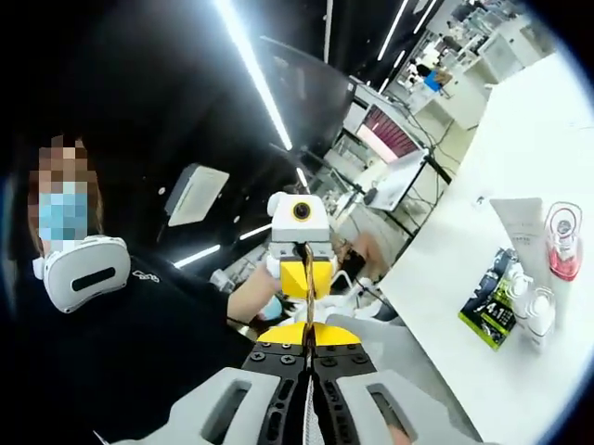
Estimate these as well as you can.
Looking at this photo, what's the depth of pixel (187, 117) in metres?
approximately 1.7 metres
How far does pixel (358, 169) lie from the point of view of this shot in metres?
approximately 4.9 metres
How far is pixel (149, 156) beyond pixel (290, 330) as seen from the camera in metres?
approximately 1.5 metres
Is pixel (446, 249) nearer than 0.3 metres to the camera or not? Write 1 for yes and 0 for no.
0
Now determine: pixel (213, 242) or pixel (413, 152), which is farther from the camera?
pixel (213, 242)
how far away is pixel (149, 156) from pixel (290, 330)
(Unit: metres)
approximately 2.5 metres
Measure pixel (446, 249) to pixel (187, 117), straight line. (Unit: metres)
approximately 2.6 metres
